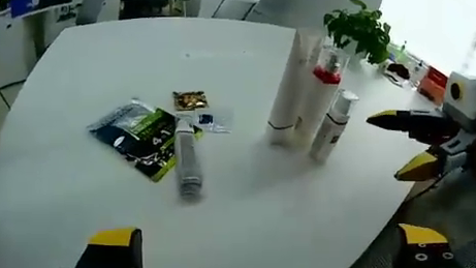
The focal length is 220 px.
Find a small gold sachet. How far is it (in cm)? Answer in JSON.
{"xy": [190, 100], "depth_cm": 39.1}
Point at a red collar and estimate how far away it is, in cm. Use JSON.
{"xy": [326, 76], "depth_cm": 31.0}
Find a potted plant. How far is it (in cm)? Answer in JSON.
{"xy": [357, 28], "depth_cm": 89.2}
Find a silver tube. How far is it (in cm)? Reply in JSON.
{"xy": [188, 162], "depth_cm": 24.2}
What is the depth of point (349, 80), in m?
0.781
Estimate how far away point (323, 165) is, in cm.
35.2
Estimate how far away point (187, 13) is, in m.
2.705
